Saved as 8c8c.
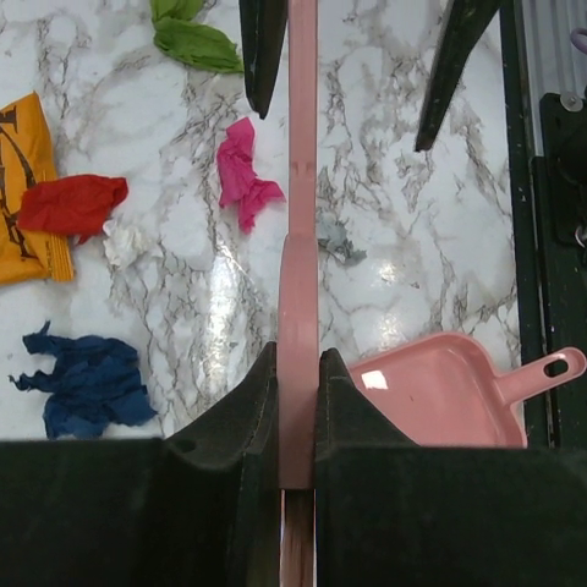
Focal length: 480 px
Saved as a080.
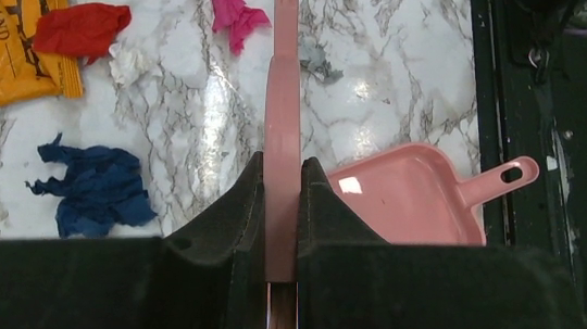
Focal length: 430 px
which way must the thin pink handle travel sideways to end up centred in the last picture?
left

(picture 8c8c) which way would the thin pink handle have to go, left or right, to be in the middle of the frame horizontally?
left

